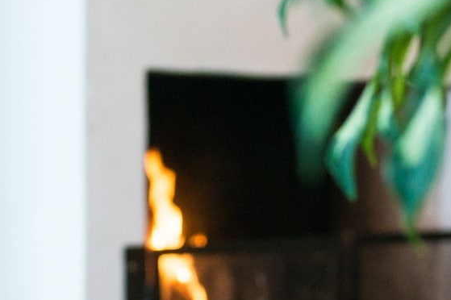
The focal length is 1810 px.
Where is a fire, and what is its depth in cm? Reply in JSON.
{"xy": [181, 292], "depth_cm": 326.1}
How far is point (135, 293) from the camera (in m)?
3.220
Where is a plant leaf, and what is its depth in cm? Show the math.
Pixel: (419, 148)
Opposite edges: (406, 218), (435, 63)
Span in the image = √((435 − 406)² + (218 − 63)²) = 158 px
Real span ≈ 10.6 cm
Distance = focal length × real span / span in the image = 1810 × 10.6 / 158 = 121.4 cm
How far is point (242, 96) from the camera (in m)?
3.680
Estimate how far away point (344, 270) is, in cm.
346.1
